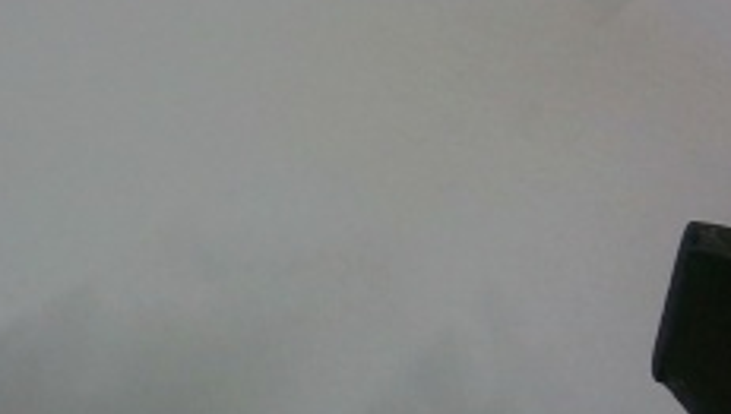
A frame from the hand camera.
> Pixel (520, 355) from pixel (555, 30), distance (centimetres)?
16.6 centimetres
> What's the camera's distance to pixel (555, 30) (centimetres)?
29.6 centimetres
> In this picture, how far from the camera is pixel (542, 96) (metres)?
0.260 metres
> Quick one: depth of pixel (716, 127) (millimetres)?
271 millimetres
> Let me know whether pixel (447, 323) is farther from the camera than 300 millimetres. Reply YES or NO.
NO
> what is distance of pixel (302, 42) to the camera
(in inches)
9.8 inches
